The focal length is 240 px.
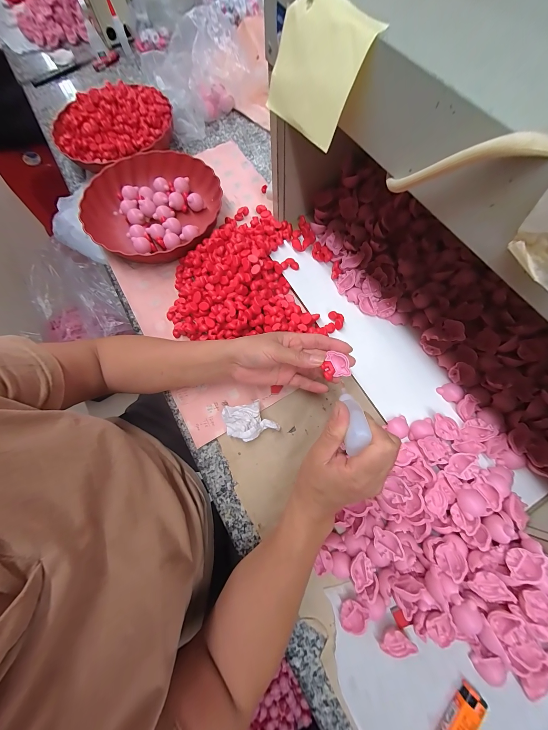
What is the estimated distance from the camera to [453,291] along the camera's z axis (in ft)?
1.226

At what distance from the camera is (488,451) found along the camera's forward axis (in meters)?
0.309

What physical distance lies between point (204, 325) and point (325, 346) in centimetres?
18.9

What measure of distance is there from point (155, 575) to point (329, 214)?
0.534m

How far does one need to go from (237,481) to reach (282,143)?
0.455 m

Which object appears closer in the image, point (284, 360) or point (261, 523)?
point (284, 360)

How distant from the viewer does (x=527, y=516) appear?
11.42 inches

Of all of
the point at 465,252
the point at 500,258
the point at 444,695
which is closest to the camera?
the point at 500,258

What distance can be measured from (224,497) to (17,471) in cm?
21.5

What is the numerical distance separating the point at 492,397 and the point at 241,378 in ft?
1.112

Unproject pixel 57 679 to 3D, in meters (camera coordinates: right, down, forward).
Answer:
(-0.131, 0.190, 0.147)

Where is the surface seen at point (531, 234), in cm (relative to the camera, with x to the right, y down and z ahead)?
(15.2, -7.7, 14.4)

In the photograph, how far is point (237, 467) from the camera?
34.1cm

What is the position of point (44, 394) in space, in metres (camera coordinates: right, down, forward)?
(-0.233, 0.030, 0.249)

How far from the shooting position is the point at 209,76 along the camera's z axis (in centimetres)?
51.8

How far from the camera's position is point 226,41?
0.483m

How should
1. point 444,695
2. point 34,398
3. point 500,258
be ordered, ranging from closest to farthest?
point 500,258
point 34,398
point 444,695

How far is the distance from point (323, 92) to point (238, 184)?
369 mm

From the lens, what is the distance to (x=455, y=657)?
27.3 cm

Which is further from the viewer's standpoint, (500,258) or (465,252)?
(465,252)

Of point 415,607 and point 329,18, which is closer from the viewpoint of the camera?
point 329,18

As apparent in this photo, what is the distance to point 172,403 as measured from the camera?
372 millimetres

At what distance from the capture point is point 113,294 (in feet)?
3.397
